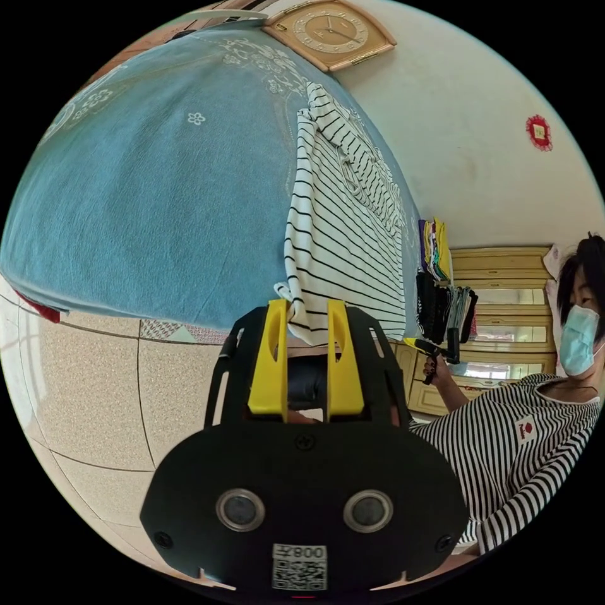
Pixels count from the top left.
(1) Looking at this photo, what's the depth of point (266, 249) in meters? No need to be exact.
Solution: 0.20
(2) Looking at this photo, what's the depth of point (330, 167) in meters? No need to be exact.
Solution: 0.31
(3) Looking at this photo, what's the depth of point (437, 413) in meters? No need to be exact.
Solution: 1.49
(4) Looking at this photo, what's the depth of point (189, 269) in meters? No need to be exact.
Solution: 0.14
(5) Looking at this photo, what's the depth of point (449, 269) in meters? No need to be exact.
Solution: 1.21
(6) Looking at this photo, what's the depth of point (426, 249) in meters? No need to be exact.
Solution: 1.14
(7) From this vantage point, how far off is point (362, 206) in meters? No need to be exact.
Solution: 0.40
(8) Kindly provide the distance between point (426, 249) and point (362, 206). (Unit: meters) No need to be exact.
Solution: 1.11
